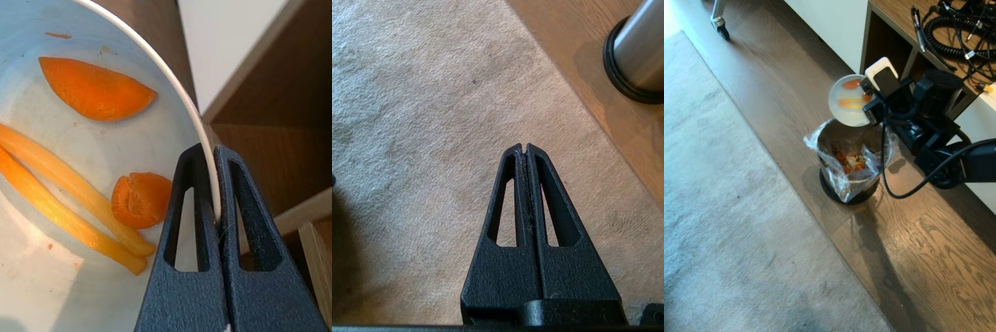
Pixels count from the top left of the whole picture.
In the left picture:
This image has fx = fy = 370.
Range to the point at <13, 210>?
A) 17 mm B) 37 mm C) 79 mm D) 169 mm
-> D
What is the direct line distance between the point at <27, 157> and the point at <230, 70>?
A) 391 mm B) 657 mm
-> A
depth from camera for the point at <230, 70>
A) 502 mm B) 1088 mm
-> A
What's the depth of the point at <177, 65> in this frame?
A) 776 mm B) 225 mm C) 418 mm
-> A
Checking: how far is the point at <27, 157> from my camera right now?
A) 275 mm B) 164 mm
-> B
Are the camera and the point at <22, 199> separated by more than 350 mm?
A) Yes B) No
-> B
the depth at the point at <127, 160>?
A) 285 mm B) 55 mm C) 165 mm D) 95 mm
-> C
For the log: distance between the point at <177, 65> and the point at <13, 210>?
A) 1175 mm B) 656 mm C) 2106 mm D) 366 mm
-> B
